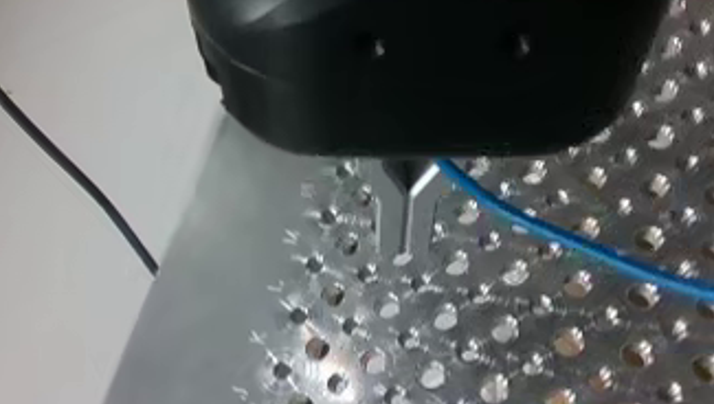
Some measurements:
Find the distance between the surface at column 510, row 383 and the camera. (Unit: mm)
213 mm

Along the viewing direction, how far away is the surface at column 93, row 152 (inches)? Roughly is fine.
12 in

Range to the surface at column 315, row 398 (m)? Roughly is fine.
0.22 m

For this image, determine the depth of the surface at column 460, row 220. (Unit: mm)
242 mm

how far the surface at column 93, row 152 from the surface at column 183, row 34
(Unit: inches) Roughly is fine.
3 in

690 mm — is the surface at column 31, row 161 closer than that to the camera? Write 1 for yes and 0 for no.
1

